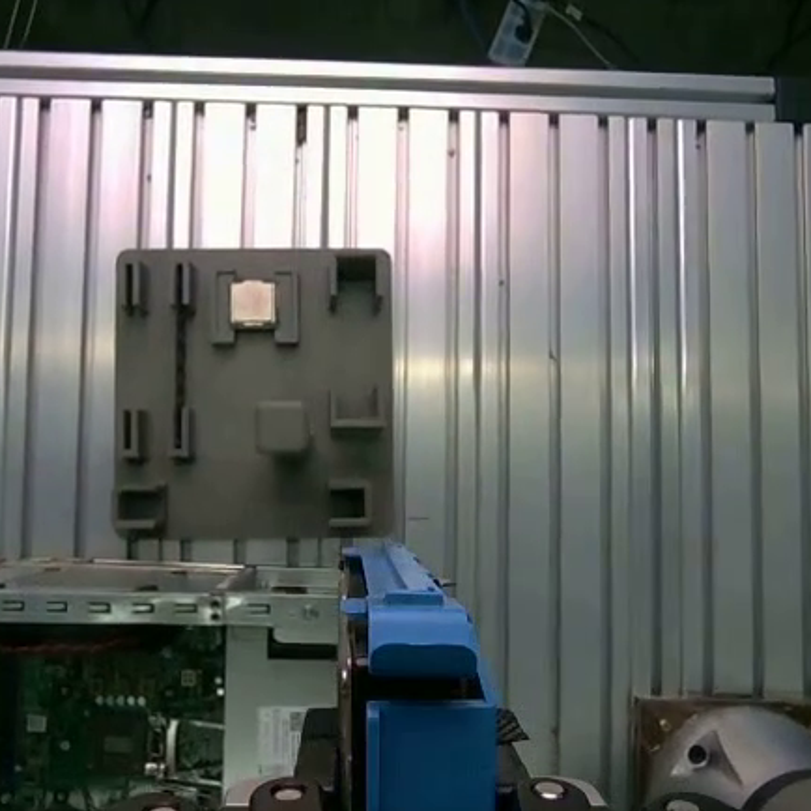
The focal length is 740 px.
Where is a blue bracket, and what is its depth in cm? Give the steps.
Location: (428, 748)
Opposite edges: (367, 713), (496, 700)
Apparent span = sqrt((496 - 367)^2 + (713 - 700)^2) = 130 px
Physical span ≈ 2.1 cm
Depth = focal length * physical span / apparent span = 740 * 2.1 / 130 = 12.0 cm
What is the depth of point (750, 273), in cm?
58.3
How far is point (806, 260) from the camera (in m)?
0.584
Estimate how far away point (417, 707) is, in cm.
11.9
